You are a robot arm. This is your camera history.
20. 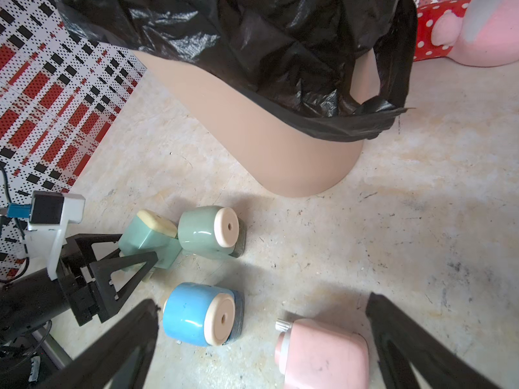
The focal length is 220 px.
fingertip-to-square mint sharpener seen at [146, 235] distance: 11 inches
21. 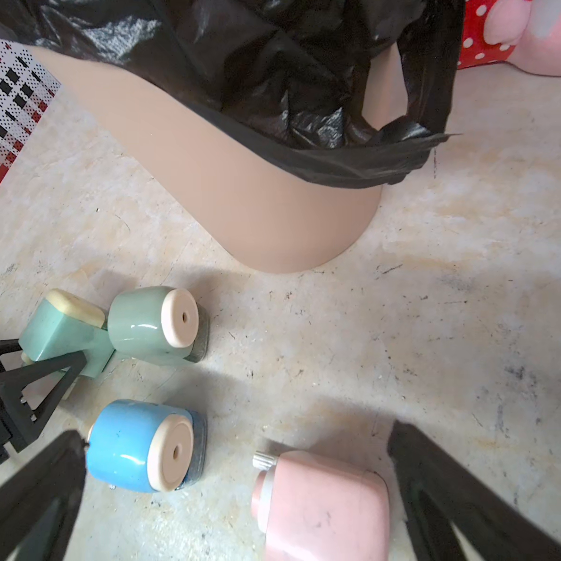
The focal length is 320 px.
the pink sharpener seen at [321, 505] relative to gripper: right 2 inches / down 4 inches / forward 2 inches
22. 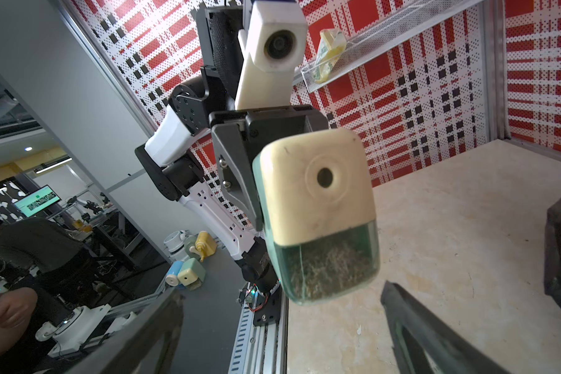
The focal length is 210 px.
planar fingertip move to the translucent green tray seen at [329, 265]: right 1 inch / up 0 inches
